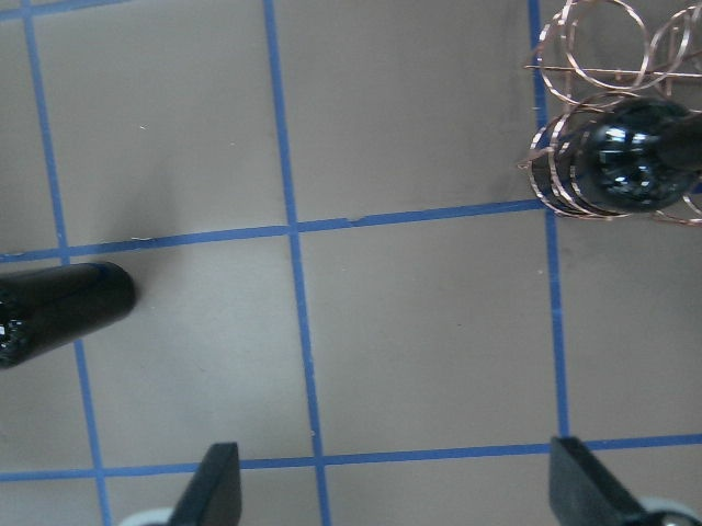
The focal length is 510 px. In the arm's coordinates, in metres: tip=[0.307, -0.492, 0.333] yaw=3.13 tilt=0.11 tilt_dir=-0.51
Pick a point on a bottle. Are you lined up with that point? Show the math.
Bottle: at (55, 306)
Spot straight below the gripper: (401, 308)
Gap right in the picture ≈ -0.270 m
Gap up in the picture ≈ 0.021 m
Picture right, in the arm's axes = (cos(yaw), sin(yaw)) = (cos(3.13), sin(3.13)) = (-1.000, 0.012)
Picture up, in the arm's axes = (-sin(yaw), cos(yaw)) = (-0.012, -1.000)
Move = gap right × picture right + gap up × picture up = -0.270 × (-1.000, 0.012) + 0.021 × (-0.012, -1.000) = (0.270, -0.024) m
Goal = tip + move = (0.307, -0.492) + (0.270, -0.024) = (0.577, -0.516) m
Distance to move = √(0.270² + (-0.024)²) = 0.271 m
Lined up (within 0.02 m)? 0.271 ≥ 0.02, so no
